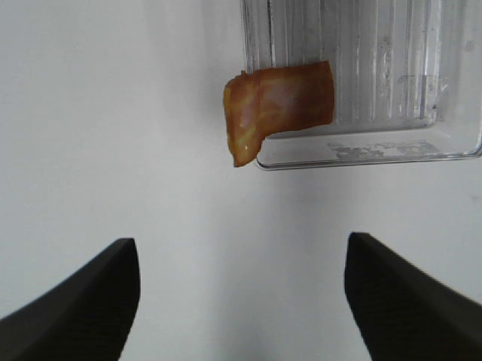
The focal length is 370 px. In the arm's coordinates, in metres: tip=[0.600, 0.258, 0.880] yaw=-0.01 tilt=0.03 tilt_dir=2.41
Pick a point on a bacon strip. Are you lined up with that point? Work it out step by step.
Bacon strip: pixel (268, 101)
Going straight down, the gripper lands at: (241, 136)
Offset right in the image ~ 0.018 m
Offset up in the image ~ 0.027 m
Image right, in the arm's axes = (cos(yaw), sin(yaw)) = (cos(-0.01), sin(-0.01)) = (1.000, -0.010)
Image up, in the arm's axes = (-sin(yaw), cos(yaw)) = (0.010, 1.000)
Move = offset right * image right + offset up * image up = 0.018 * (1.000, -0.010) + 0.027 * (0.010, 1.000) = (0.018, 0.027) m
Goal = tip + move = (0.600, 0.258) + (0.018, 0.027) = (0.618, 0.285) m
Length of the move = sqrt(0.018**2 + 0.027**2) = 0.032 m
Lined up (within 0.02 m)? 0.032 >= 0.02, so no
